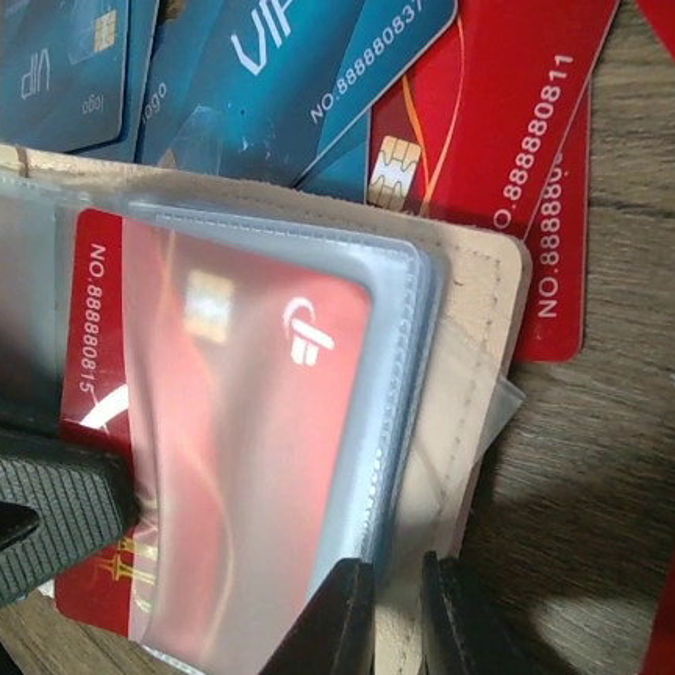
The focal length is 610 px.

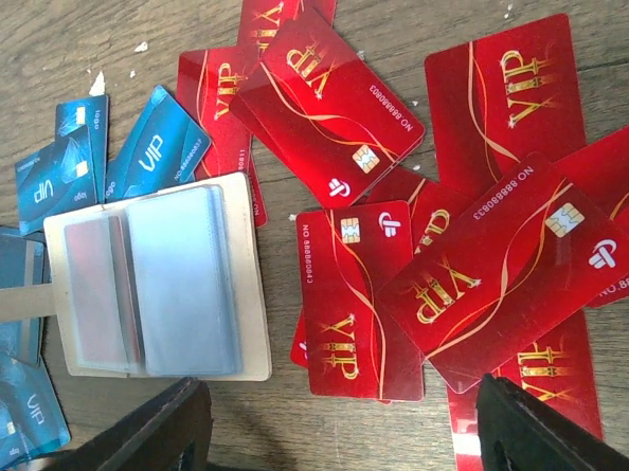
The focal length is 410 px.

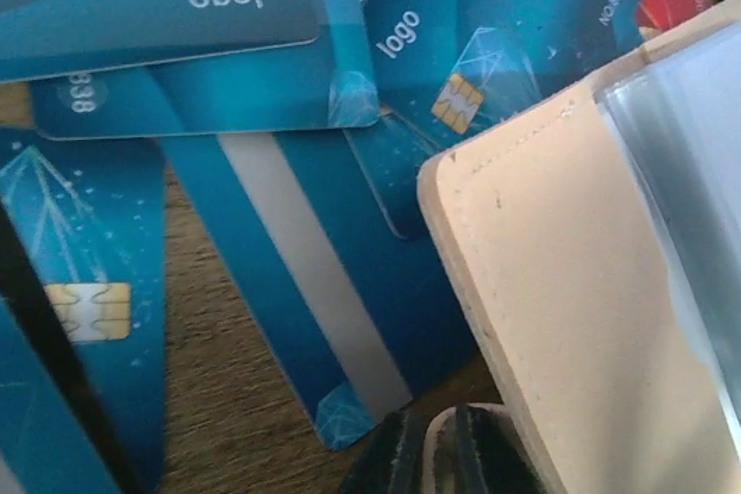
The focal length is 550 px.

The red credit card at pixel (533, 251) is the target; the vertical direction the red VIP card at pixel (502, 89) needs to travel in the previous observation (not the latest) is down.
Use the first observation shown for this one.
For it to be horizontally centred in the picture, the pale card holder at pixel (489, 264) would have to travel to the left.
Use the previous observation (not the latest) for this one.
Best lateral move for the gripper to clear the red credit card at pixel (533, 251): left.
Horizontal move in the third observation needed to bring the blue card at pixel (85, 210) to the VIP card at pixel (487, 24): right.
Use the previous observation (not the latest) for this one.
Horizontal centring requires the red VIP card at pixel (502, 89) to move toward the left.
